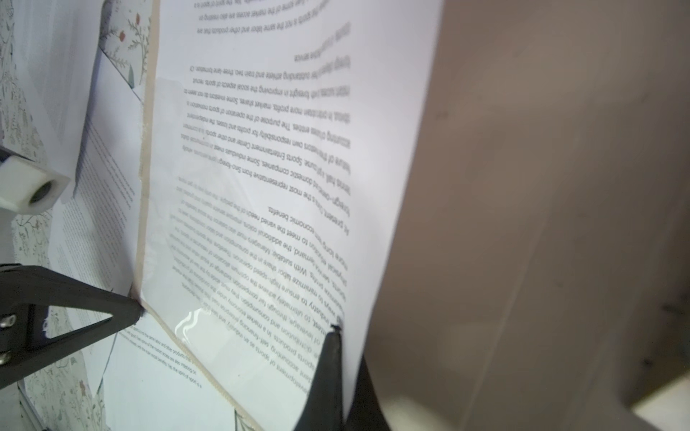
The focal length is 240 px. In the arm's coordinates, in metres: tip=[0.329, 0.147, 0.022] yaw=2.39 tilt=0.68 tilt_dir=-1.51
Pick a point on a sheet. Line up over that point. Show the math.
Sheet: pixel (92, 246)
Spot straight below the gripper: (346, 341)
Error right in the picture ≈ -0.290 m
Error up in the picture ≈ 0.013 m
Picture right, in the arm's axes = (cos(yaw), sin(yaw)) = (cos(2.39), sin(2.39)) = (-0.731, 0.683)
Picture up, in the arm's axes = (-sin(yaw), cos(yaw)) = (-0.683, -0.731)
Move = error right × picture right + error up × picture up = -0.290 × (-0.731, 0.683) + 0.013 × (-0.683, -0.731) = (0.203, -0.208) m
Target = tip + move = (0.329, 0.147) + (0.203, -0.208) = (0.532, -0.061) m
Distance to move = √(0.203² + (-0.208)²) = 0.291 m
Lined up already (within 0.02 m)? 0.291 ≥ 0.02, so no
